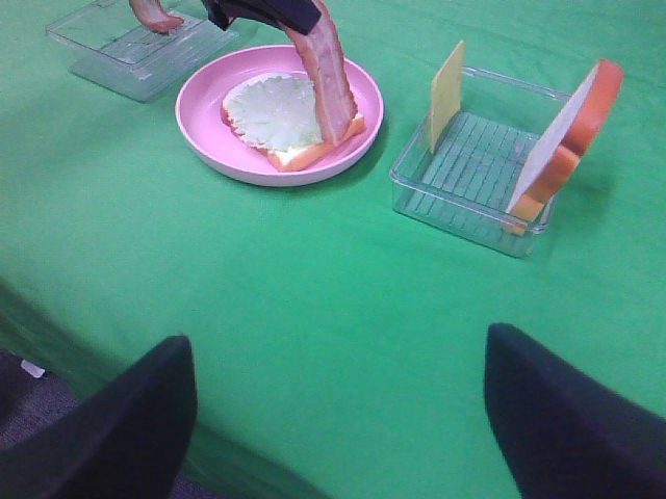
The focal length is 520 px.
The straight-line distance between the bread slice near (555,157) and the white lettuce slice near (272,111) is 10 inches.
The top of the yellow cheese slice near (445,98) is 3 inches above the table.
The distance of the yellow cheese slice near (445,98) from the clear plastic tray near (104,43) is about 16 inches.
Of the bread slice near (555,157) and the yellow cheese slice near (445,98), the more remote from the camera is the yellow cheese slice.
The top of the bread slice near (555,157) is 5 inches above the table.
